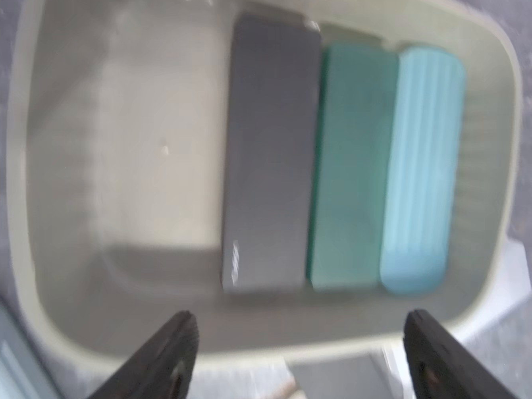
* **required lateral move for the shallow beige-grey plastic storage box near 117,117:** left
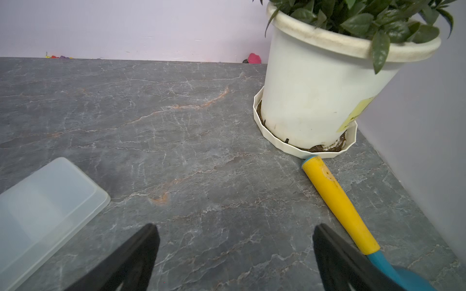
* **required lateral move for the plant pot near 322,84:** right
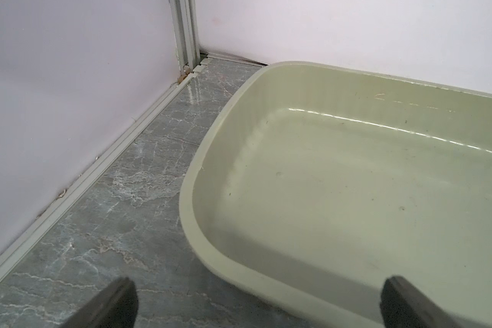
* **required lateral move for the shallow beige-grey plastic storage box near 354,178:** right
